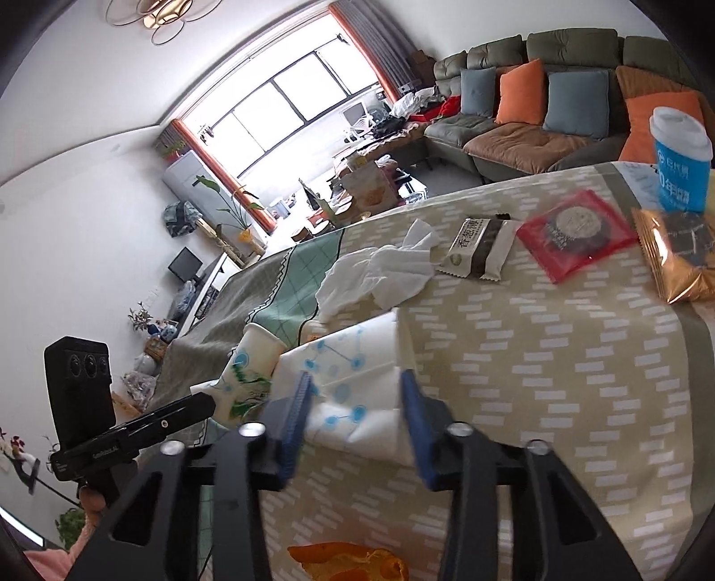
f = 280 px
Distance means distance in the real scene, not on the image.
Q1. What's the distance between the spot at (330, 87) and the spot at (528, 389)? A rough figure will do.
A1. 17 ft

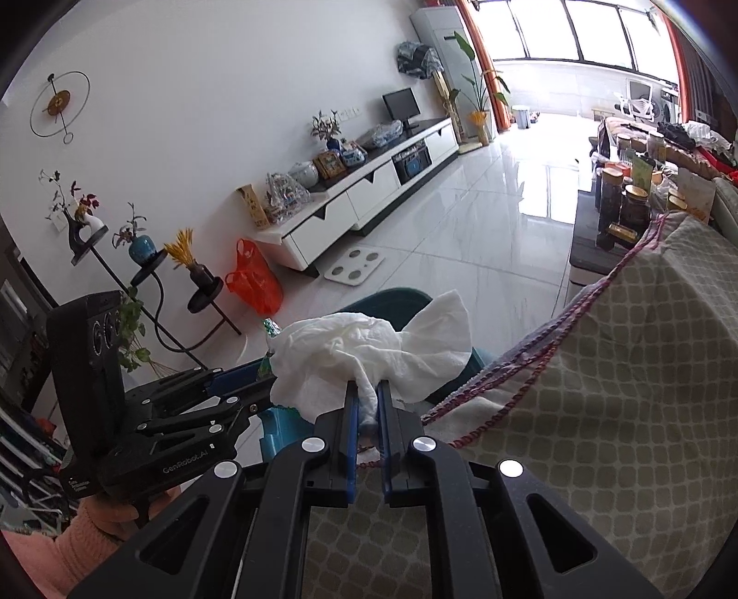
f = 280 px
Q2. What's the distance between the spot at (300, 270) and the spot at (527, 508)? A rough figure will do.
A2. 5 ft

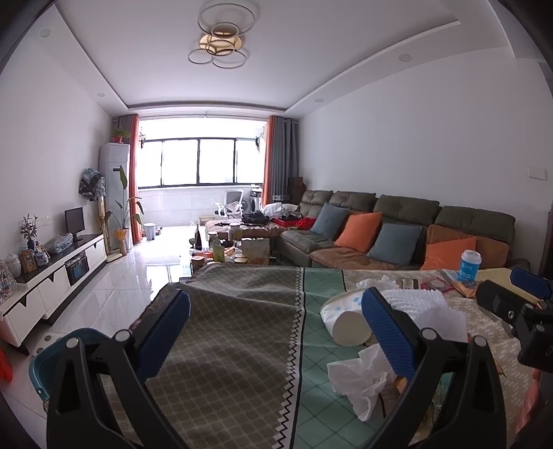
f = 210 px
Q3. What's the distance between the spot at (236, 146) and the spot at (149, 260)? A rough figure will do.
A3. 12 ft

